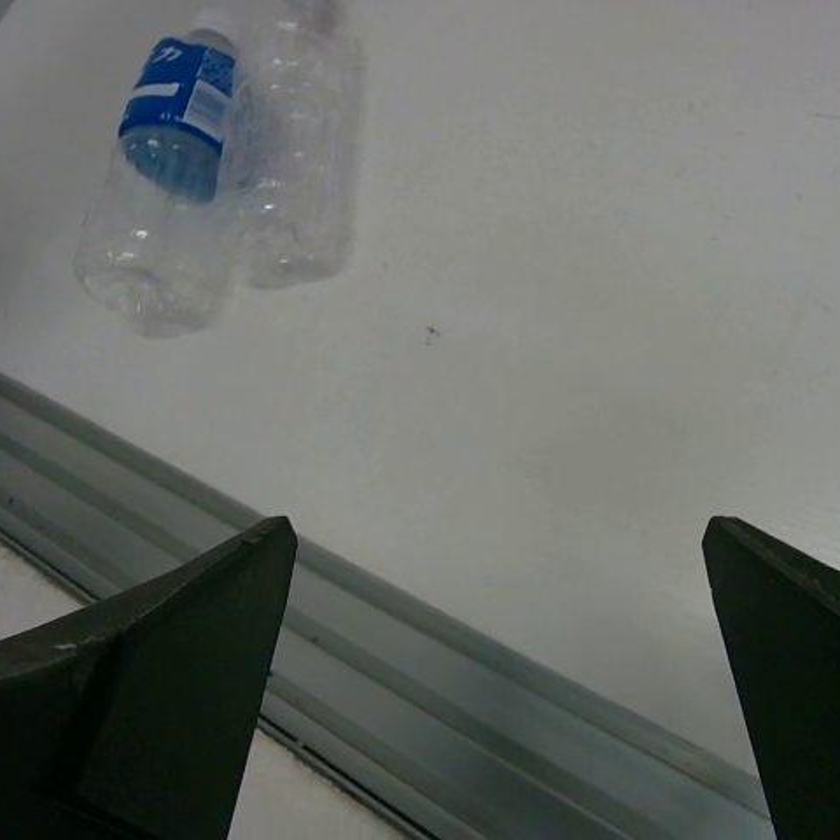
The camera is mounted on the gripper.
- Along the line the hand is pointing, how far ahead of the fingertips does the blue label located at 184,88 lie? Report lengths in meters. Round it.
- roughly 0.31 m
- does the gripper need to shift left to line up with the blue label located at 184,88
- yes
